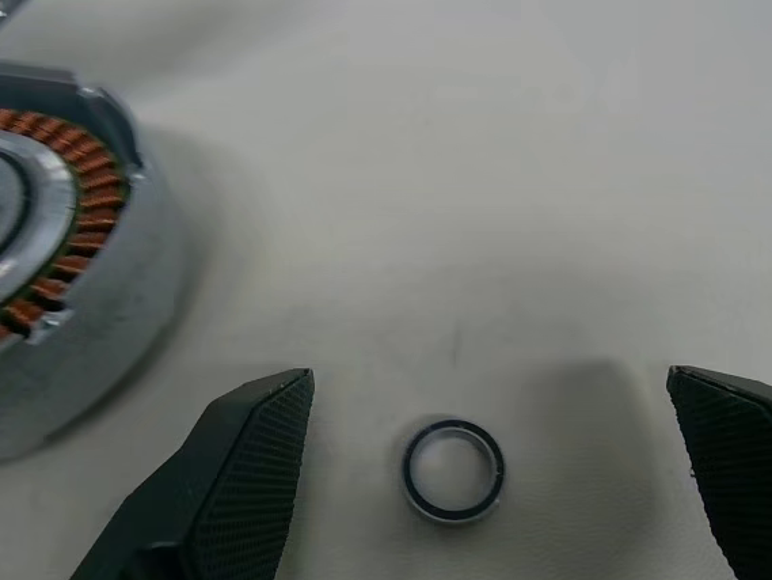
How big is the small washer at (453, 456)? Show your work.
Real size ~ 1.9 cm
Edges: (453, 420), (453, 523)
Size in the image = 523 - 420 = 103 px
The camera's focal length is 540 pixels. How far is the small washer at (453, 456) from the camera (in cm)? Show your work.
Depth = focal length * real size / size in the image = 540 * 1.9 / 103 = 10.0 cm
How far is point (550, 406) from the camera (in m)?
0.107
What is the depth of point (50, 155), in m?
0.112
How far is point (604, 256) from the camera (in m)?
0.122
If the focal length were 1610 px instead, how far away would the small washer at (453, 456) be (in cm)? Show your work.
Depth = focal length * real size / size in the image = 1610 * 1.9 / 103 = 29.7 cm
